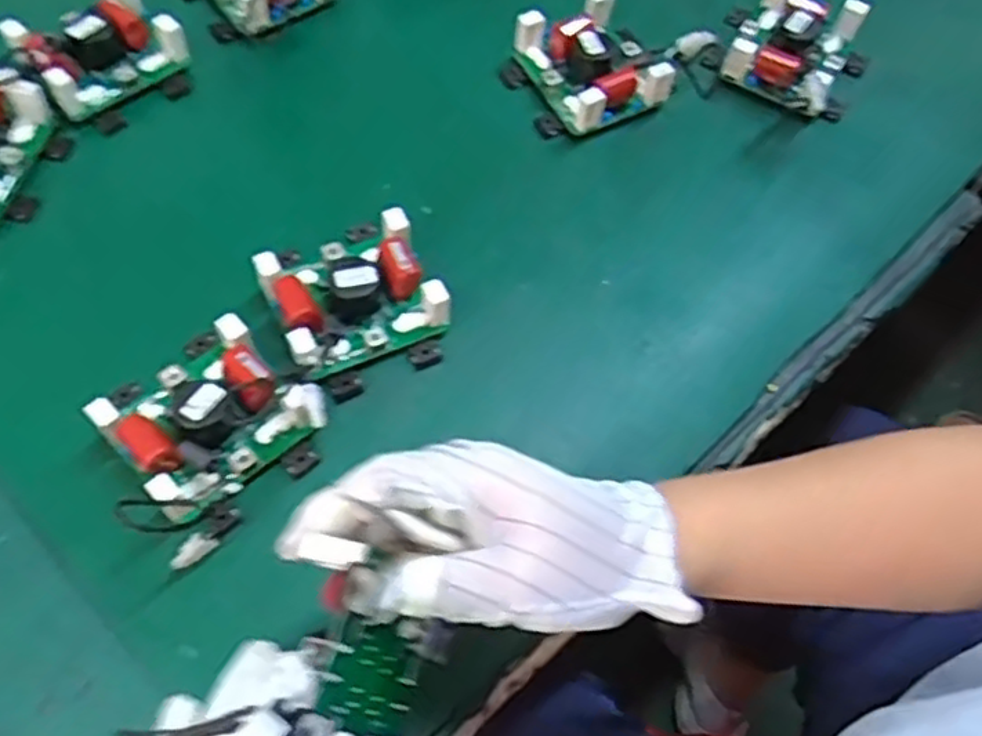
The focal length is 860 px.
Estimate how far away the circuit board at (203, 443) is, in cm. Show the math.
Edge pixels: (136, 530), (314, 382)
Real span ~ 11.6 cm
Apparent span = sqrt((314 - 136)**2 + (530 - 382)**2) = 231 px
Distance from the camera = focal length * real span / apparent span = 860 * 11.6 / 231 = 43.2 cm
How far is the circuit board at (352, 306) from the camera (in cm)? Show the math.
Edge pixels: (286, 349), (445, 284)
Real span ~ 9.5 cm
Apparent span = sqrt((445 - 286)**2 + (349 - 284)**2) = 172 px
Distance from the camera = focal length * real span / apparent span = 860 * 9.5 / 172 = 47.5 cm
